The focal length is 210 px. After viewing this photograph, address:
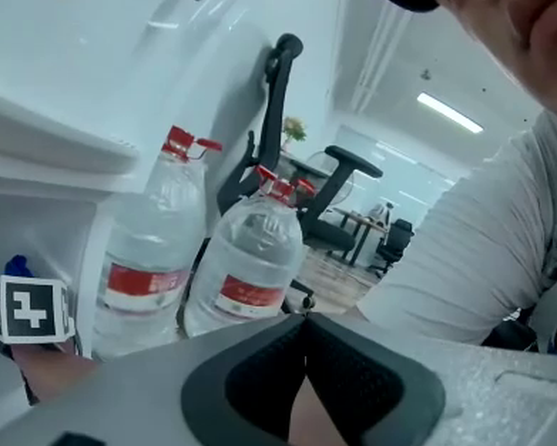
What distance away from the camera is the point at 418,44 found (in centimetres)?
237.4

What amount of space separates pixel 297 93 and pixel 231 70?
103.6 cm

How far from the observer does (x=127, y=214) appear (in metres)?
0.33

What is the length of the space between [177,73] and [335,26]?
2.31 m

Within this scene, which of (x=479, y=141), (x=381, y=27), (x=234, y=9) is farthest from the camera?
(x=479, y=141)

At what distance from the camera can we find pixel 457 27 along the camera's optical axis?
1.74 meters

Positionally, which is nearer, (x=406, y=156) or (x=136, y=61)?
(x=136, y=61)

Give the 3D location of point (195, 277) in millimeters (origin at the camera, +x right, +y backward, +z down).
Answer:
(-231, -592, 153)

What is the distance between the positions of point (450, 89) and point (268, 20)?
4.16 meters

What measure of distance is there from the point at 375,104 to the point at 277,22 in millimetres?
3769

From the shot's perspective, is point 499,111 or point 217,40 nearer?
point 217,40

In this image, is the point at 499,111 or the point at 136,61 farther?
the point at 499,111

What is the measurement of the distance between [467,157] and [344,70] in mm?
3383

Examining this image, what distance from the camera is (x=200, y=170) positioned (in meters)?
0.44

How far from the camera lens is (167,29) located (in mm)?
179

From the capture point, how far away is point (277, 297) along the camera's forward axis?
574 millimetres

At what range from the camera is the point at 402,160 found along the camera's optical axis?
388.0cm

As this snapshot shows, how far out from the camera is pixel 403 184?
12.687ft

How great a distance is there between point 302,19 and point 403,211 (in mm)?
3862

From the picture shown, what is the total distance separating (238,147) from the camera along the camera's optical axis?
3.582 feet

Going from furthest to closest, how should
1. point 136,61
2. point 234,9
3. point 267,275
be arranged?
point 267,275 > point 234,9 > point 136,61

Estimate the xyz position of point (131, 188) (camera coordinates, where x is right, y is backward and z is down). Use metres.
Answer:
(-0.184, -0.245, -0.039)

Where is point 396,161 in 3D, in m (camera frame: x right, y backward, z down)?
(2.425, -3.903, -1.246)
